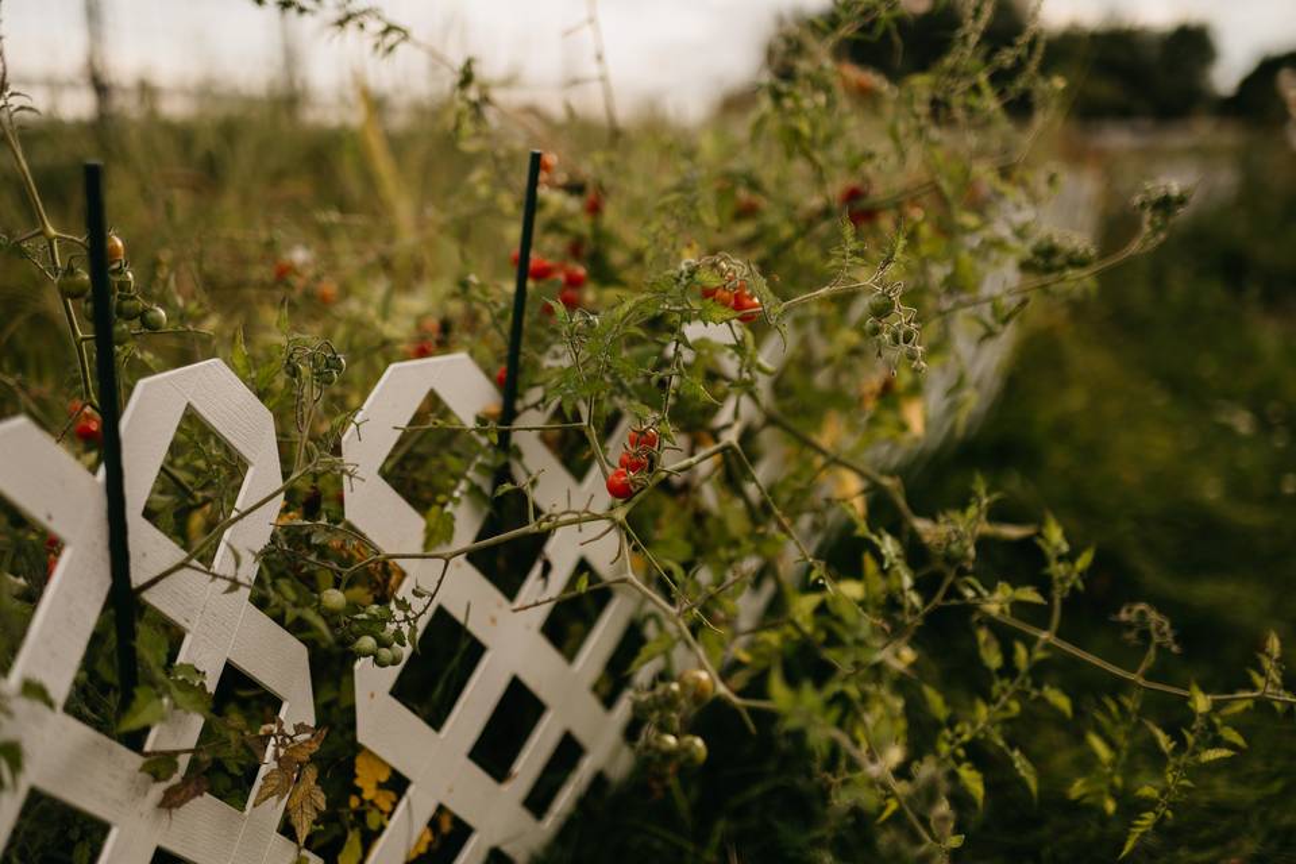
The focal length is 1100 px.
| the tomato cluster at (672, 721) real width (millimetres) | 74 |
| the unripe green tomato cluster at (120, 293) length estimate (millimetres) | 83 |
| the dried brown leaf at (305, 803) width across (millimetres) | 29 |
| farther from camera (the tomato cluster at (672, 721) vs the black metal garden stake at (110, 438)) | tomato cluster |
